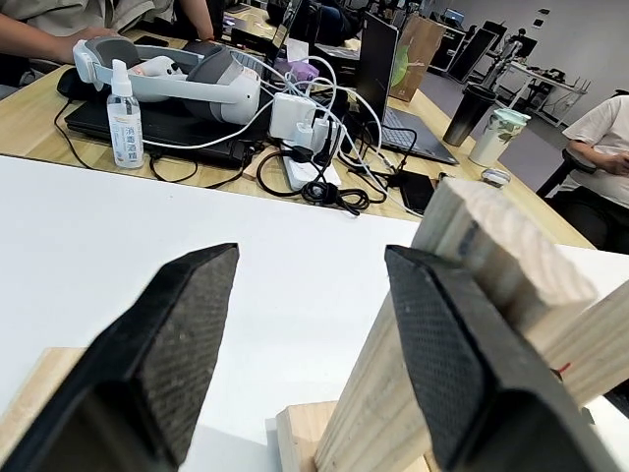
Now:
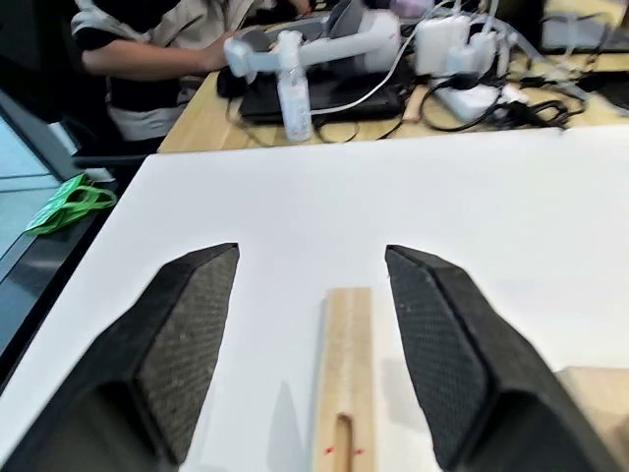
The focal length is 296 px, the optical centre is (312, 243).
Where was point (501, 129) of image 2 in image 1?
[314, 203]
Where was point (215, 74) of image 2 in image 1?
[66, 68]
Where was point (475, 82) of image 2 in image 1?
[307, 158]
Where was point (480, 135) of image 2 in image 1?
[295, 205]
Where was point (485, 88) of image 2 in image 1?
[311, 166]
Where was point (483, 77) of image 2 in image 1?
[315, 155]
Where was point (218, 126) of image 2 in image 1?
[39, 126]
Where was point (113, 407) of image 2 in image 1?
on the gripper
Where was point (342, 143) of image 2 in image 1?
[171, 182]
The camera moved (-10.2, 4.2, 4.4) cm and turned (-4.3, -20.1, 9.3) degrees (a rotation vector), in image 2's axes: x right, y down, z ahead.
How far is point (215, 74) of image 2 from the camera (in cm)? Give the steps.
Same point in image 1: (66, 68)
Lens distortion: small
Without the rotation = (66, 68) rotated by (4.3, 20.1, -9.3) degrees = (180, 104)
Parallax in x = 180 − 215 = -35 px
Pixels from centre = 180 − 312 = -132 px
Depth = (focal length × move right − pixels from centre × move ahead) ÷ parallax = (296 × (-10.2) − (-132) × 4.4) ÷ (-35) = (-3019.2 − (-580.8)) ÷ (-35) = -2438.4 ÷ (-35) = 69.7 cm
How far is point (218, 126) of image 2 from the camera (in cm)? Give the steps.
Same point in image 1: (39, 126)
Lens distortion: small
Without the rotation = (39, 126) rotated by (4.3, 20.1, -9.3) degrees = (172, 158)
Parallax in x = 172 − 218 = -46 px
Pixels from centre = 172 − 312 = -140 px
Depth = (focal length × move right − pixels from centre × move ahead) ÷ parallax = (296 × (-10.2) − (-140) × 4.4) ÷ (-46) = (-3019.2 − (-616)) ÷ (-46) = -2403.2 ÷ (-46) = 52.2 cm
